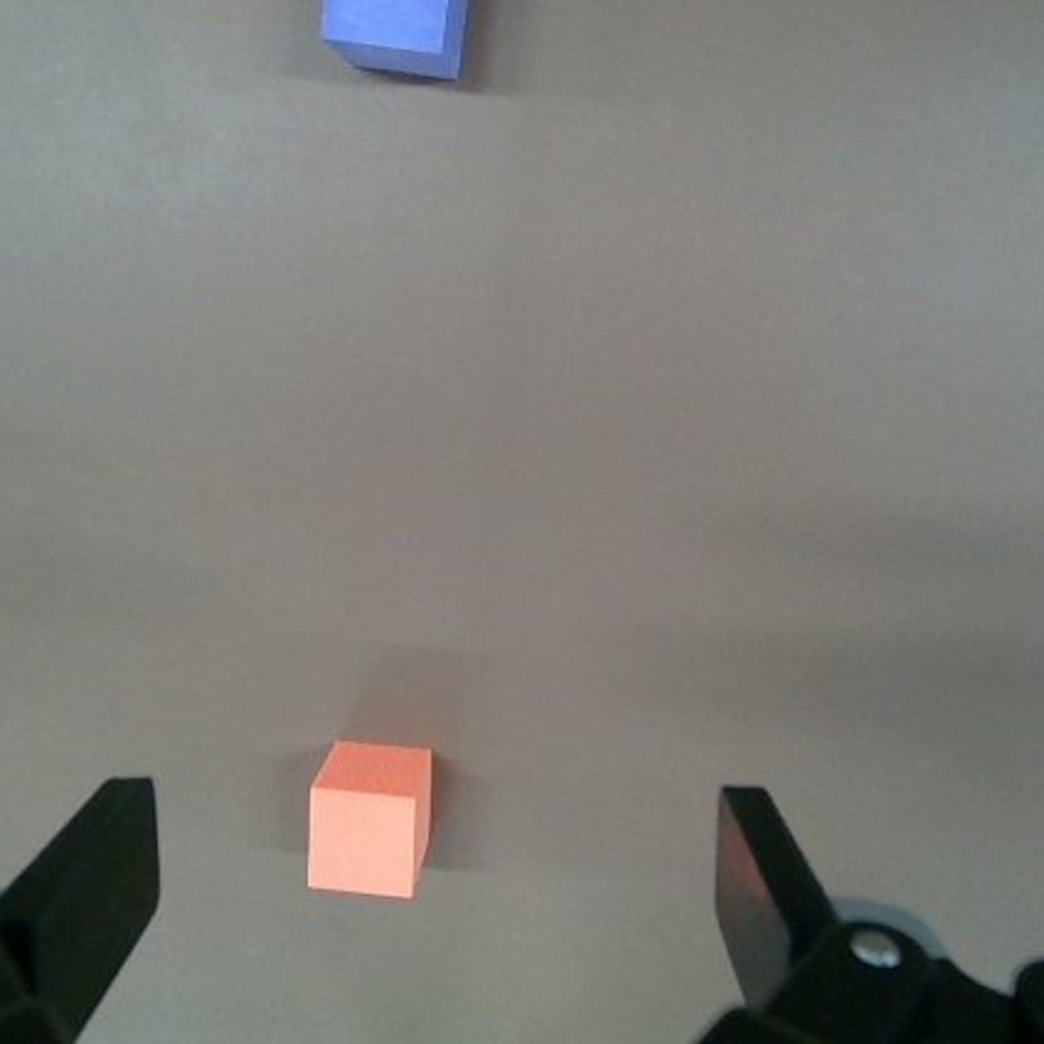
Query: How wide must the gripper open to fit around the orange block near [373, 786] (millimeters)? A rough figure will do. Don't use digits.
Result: Sixty-seven millimetres
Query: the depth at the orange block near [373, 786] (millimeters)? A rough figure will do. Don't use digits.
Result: Five hundred forty-two millimetres
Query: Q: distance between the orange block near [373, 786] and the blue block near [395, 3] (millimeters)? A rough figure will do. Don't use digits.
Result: Four hundred fourteen millimetres
